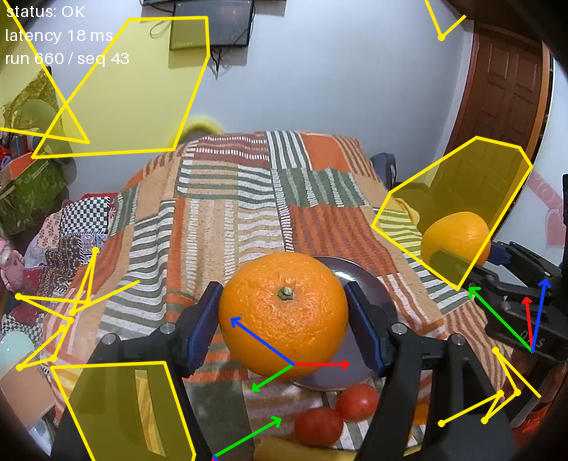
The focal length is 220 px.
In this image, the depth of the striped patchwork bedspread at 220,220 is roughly 367 millimeters.
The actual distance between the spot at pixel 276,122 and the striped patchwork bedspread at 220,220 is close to 1017 millimeters.
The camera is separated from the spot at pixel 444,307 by 270 millimeters.
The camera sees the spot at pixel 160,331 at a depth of 66 millimeters.
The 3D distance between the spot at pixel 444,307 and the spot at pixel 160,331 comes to 383 millimeters.
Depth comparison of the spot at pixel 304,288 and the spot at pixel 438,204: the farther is the spot at pixel 438,204.
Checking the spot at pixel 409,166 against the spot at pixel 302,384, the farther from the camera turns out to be the spot at pixel 409,166.
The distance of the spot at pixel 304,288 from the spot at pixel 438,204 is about 2272 millimeters.
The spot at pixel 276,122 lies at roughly 1177 millimeters from the camera.
